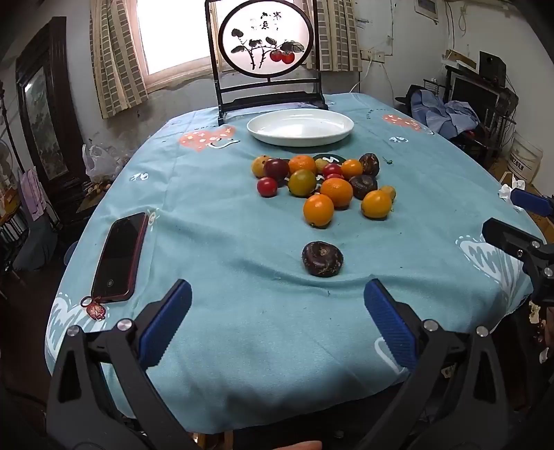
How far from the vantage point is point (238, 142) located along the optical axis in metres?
0.47

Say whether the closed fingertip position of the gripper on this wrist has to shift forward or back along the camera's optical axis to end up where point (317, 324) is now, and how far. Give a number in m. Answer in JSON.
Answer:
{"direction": "forward", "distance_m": 0.032}

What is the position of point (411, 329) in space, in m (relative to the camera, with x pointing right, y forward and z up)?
(0.052, 0.062, -0.043)

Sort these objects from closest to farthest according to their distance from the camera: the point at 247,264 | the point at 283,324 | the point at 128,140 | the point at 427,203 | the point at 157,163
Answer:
the point at 283,324 < the point at 247,264 < the point at 427,203 < the point at 157,163 < the point at 128,140

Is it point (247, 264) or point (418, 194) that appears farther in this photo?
point (418, 194)

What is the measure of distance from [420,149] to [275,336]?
0.49 metres

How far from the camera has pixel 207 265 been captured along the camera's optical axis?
22.8 cm

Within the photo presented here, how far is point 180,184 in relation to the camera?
360 mm

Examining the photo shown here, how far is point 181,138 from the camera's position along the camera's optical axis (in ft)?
1.67

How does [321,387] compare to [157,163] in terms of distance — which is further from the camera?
[157,163]

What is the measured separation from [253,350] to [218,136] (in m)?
0.50

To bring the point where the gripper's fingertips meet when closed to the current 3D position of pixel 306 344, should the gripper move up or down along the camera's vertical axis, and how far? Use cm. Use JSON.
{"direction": "down", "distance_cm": 6.5}

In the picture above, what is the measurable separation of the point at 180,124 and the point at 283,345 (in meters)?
0.76

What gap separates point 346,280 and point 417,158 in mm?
351

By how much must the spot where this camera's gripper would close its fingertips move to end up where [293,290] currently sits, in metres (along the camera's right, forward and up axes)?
(0.016, 0.067, -0.033)

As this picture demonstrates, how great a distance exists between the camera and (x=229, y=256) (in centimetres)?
23.4

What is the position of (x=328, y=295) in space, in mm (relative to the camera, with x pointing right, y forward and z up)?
(49, 190, -72)

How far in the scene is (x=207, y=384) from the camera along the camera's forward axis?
12.8 centimetres

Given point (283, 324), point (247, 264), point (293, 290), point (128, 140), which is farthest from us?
point (128, 140)

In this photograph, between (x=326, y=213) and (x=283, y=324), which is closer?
(x=283, y=324)

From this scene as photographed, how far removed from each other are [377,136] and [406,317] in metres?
0.49

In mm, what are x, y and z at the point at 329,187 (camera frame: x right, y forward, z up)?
(68, 267, 42)

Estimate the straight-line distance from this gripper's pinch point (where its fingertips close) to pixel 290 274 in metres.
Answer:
0.08

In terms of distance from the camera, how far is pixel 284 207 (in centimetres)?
29.3

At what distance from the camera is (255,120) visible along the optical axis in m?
0.51

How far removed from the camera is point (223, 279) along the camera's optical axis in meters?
0.21

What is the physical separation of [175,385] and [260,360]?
81 mm
